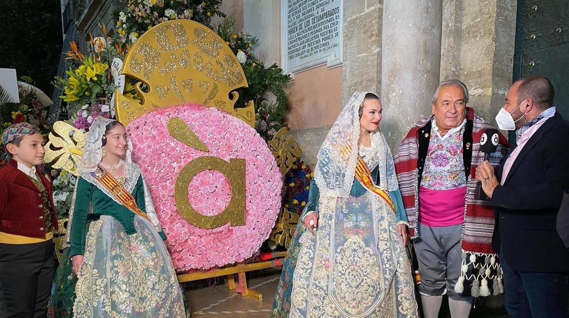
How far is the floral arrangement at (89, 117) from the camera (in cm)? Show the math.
Opposite edges: (73, 126), (109, 105)
Physical span ≈ 37.3 cm
Apparent span = √((109 − 73)² + (126 − 105)²) = 42 px
Focal length ≈ 390 px
Depth = focal length × physical span ÷ apparent span = 390 × 37.3 ÷ 42 = 346.4 cm
